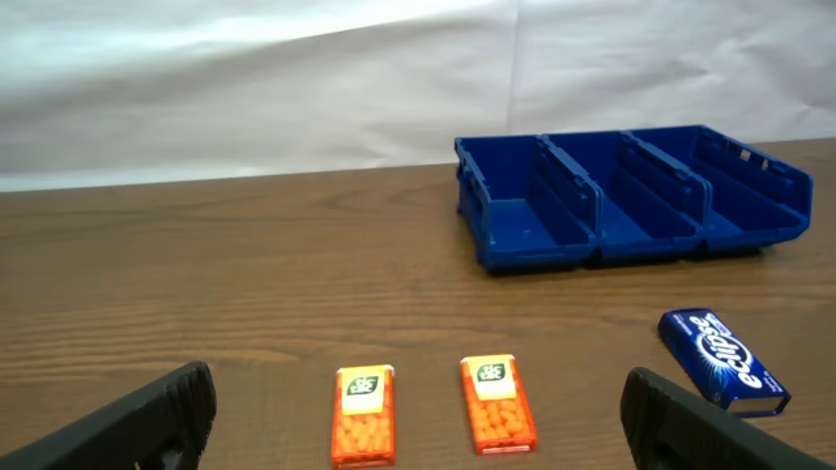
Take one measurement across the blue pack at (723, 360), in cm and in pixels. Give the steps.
Actual size ≈ 4.2 cm
Edge pixels: (697, 386), (742, 344)
Apparent size = √((742 − 697)² + (386 − 344)²) = 62 px
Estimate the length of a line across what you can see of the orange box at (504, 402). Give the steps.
Actual size ≈ 3.8 cm
Edge pixels: (469, 409), (527, 398)
Apparent size = √((527 − 469)² + (409 − 398)²) = 59 px
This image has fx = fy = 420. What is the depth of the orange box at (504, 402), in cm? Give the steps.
Depth = focal length × actual size ÷ apparent size = 420 × 3.8 ÷ 59 = 27.1 cm
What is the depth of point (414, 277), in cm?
39.8
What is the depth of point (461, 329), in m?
0.340
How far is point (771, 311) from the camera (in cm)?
34.6
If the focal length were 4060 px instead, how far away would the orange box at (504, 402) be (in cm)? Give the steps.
Depth = focal length × actual size ÷ apparent size = 4060 × 3.8 ÷ 59 = 261.5 cm
